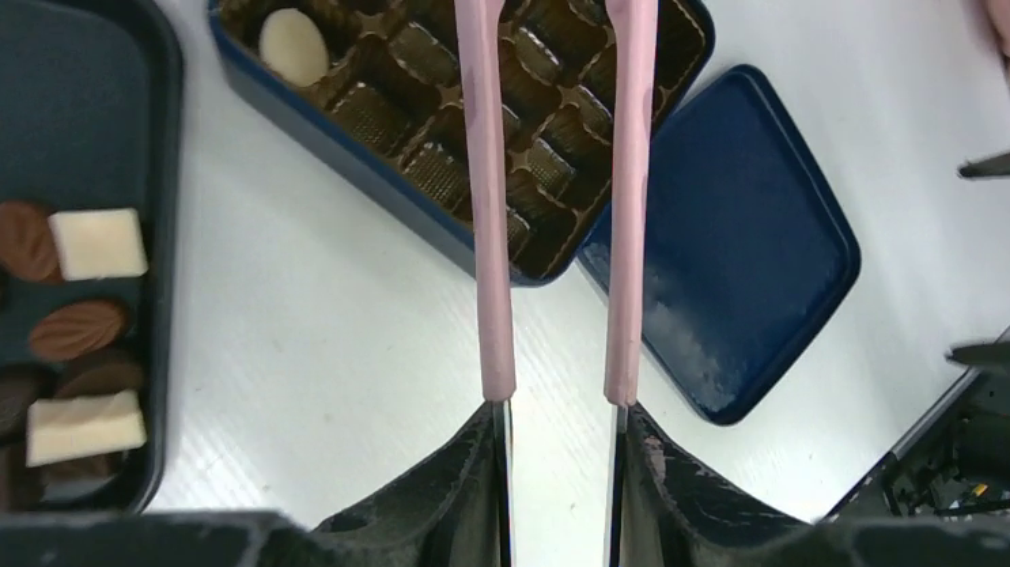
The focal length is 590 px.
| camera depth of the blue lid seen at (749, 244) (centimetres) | 40.6 |
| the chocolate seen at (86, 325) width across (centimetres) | 2.1 |
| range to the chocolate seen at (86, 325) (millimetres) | 240 |
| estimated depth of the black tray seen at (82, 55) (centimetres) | 24.6 |
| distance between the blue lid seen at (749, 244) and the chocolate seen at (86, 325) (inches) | 14.5 |
